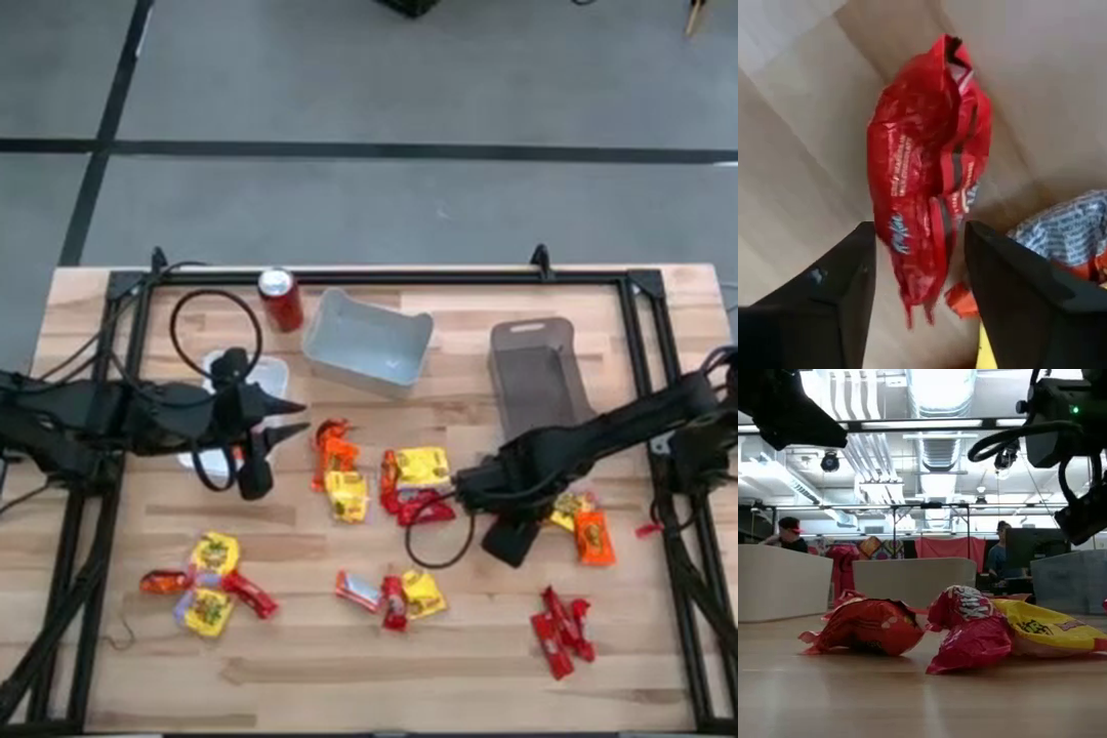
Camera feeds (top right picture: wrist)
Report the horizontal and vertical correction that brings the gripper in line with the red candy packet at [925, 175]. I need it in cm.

left 0.3 cm, up 2.7 cm

